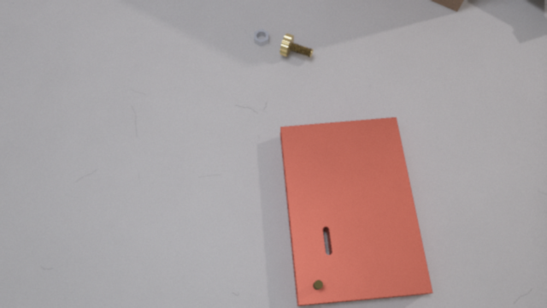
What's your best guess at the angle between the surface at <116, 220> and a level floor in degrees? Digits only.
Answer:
0
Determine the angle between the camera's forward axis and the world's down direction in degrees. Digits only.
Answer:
21
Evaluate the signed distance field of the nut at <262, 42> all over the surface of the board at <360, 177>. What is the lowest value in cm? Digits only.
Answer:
9
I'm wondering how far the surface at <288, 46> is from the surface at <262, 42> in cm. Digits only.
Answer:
3
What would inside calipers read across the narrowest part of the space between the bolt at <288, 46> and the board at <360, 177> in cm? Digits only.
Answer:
7
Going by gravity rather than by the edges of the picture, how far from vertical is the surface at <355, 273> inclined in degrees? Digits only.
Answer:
90
